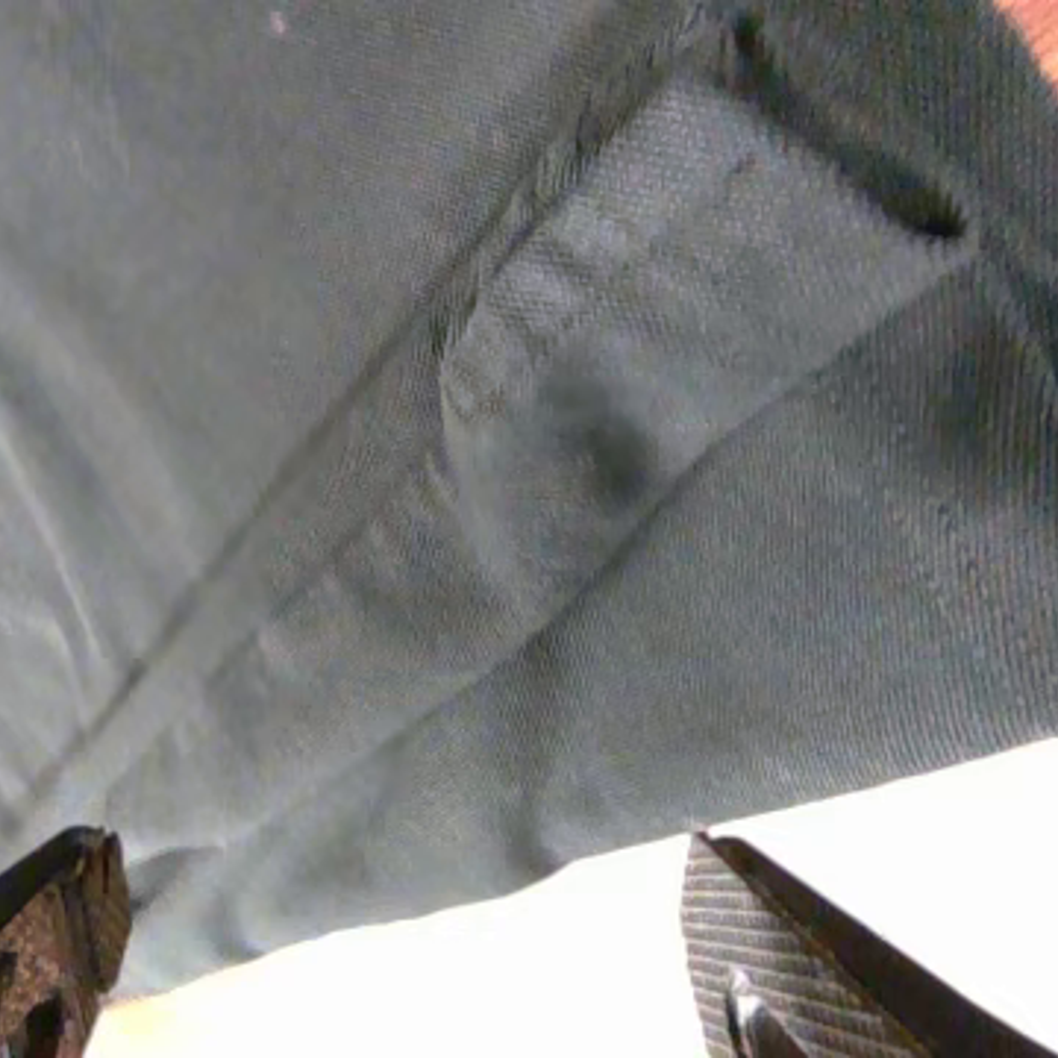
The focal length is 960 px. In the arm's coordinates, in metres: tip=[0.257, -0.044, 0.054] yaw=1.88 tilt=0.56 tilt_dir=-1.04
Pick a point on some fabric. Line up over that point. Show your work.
Fabric: pixel (395, 451)
Going straight down, the gripper lands at: (638, 563)
Gap right in the picture ~ -0.043 m
Gap up in the picture ~ 0.006 m
Picture right, in the arm's axes = (cos(yaw), sin(yaw)) = (cos(1.88), sin(1.88)) = (-0.304, 0.953)
Picture up, in the arm's axes = (-sin(yaw), cos(yaw)) = (-0.953, -0.304)
Move = gap right * picture right + gap up * picture up = -0.043 * (-0.304, 0.953) + 0.006 * (-0.953, -0.304) = (0.007, -0.043) m
Goal = tip + move = (0.257, -0.044) + (0.007, -0.043) = (0.264, -0.087) m
Distance to move = sqrt(0.007**2 + (-0.043)**2) = 0.044 m
Lined up already (within 0.02 m)? 0.044 >= 0.02, so no
